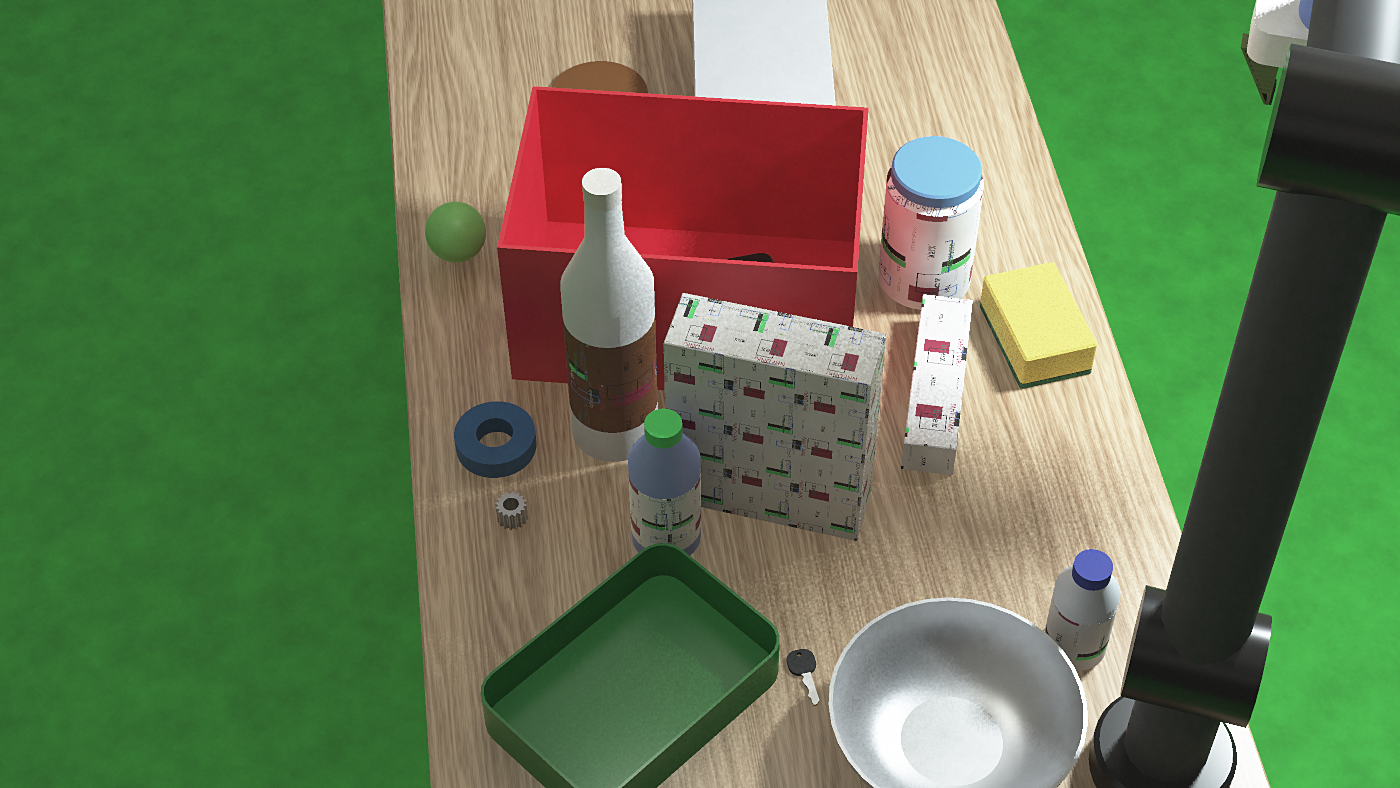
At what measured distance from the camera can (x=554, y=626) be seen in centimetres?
166.9

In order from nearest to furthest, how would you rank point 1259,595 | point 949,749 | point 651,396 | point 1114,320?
point 1259,595 < point 949,749 < point 651,396 < point 1114,320

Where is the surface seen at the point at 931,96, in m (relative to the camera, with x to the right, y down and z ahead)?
(0.233, -0.300, 2.125)

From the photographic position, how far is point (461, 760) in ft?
5.380

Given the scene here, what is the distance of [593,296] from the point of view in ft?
5.505

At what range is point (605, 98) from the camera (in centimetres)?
188.2

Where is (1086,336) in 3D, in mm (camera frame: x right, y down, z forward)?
(341, -51, 1864)

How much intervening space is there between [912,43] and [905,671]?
0.771 m

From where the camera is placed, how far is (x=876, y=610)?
1.728 metres

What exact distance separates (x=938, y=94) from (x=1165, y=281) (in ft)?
3.323

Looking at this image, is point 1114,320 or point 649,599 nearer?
point 649,599

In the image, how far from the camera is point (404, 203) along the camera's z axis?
2.031m

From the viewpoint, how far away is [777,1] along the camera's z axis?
212.3cm

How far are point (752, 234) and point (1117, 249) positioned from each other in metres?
1.216

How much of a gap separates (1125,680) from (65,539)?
1690 millimetres

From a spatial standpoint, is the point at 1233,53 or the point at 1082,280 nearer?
the point at 1082,280

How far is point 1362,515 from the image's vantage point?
2765 mm

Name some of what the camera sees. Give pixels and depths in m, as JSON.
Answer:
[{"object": "bottle", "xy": [1084, 608], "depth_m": 1.629}]
